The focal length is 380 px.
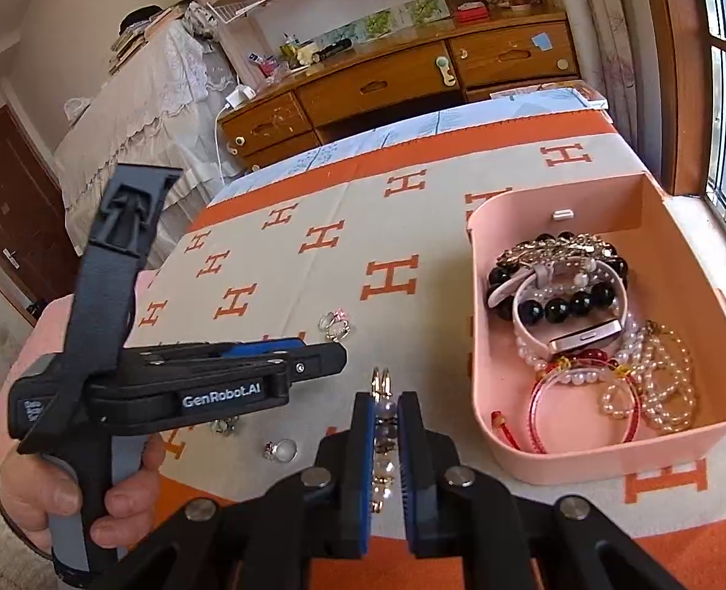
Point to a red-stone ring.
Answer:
[280, 449]

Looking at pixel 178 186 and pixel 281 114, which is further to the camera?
pixel 178 186

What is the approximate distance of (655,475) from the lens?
12.1 cm

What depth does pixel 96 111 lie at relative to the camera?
1.41 meters

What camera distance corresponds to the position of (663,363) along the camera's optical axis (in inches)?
5.81

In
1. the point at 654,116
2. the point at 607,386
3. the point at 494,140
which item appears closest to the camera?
the point at 607,386

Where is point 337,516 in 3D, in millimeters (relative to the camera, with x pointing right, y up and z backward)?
(-6, -48, -71)

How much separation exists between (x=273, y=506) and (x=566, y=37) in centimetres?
109.4

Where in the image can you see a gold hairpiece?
(555,249)

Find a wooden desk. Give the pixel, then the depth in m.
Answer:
[383,78], 0.960 m

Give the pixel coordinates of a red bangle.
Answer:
(537,409)

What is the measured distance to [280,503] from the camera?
0.07 m

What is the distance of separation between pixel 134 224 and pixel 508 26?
1.01m

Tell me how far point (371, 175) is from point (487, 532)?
17.06 inches

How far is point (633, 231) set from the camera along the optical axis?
21.8 cm

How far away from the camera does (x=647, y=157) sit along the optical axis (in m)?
0.77

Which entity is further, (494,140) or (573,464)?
(494,140)

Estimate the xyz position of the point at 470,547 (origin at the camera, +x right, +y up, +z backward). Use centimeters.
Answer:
(2.0, -4.9, -5.8)

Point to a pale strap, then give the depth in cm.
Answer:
(585,338), 16.2 cm

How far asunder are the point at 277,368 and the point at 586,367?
151 mm

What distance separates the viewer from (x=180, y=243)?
23.23 inches

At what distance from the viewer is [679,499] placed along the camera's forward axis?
0.348ft

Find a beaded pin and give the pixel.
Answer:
[381, 434]
